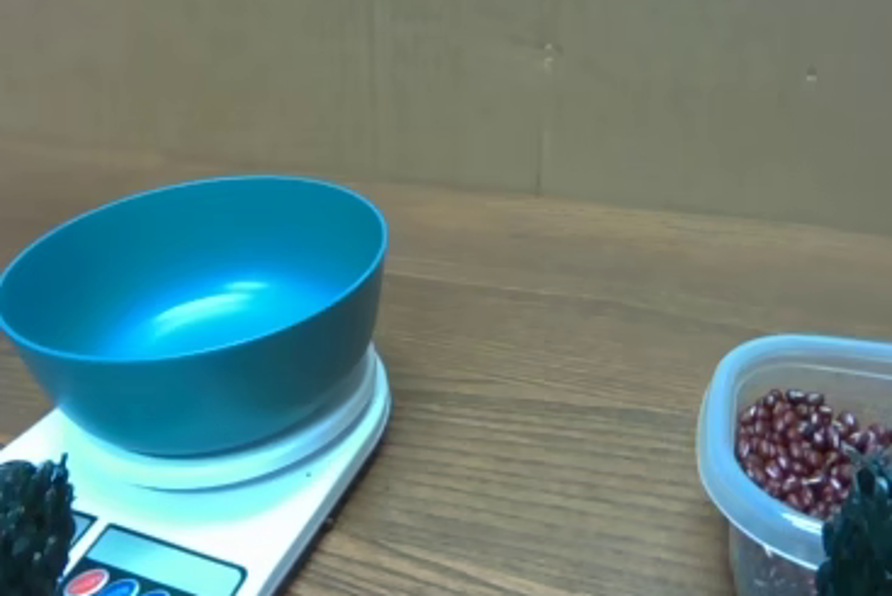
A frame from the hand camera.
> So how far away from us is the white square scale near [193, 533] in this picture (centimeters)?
~30.8 centimeters
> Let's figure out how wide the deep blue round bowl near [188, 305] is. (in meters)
~0.137 meters
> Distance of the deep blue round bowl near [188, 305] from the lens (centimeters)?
~42.0 centimeters
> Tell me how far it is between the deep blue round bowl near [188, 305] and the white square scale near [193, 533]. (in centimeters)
~14.2 centimeters
